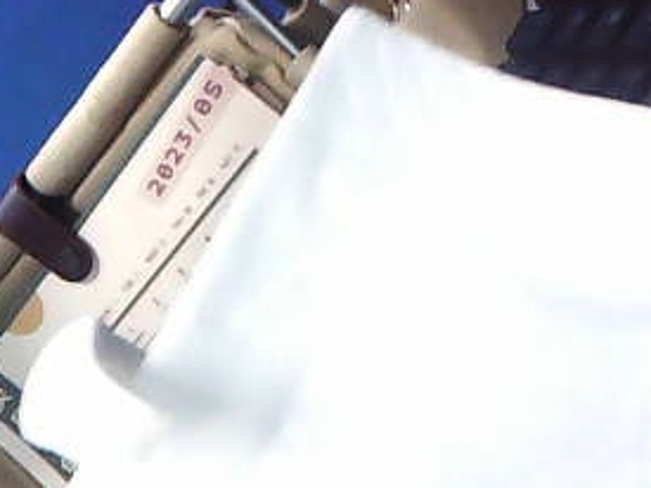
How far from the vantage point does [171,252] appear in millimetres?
325

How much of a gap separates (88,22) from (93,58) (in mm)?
18

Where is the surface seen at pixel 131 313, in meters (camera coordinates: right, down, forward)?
(-0.061, 0.022, 0.335)

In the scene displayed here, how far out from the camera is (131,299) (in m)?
0.334

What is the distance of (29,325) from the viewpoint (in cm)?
34.5

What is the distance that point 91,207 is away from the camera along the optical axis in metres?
0.328

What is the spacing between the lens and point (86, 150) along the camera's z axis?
32.4 cm

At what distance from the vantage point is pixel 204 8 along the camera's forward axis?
12.37 inches

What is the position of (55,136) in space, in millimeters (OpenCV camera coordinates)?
(-83, -33, 325)

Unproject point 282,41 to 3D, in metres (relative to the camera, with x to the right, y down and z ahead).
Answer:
(-0.012, -0.057, 0.306)

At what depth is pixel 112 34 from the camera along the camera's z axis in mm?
541

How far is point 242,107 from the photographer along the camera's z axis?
1.007ft

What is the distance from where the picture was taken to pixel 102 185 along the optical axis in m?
0.328
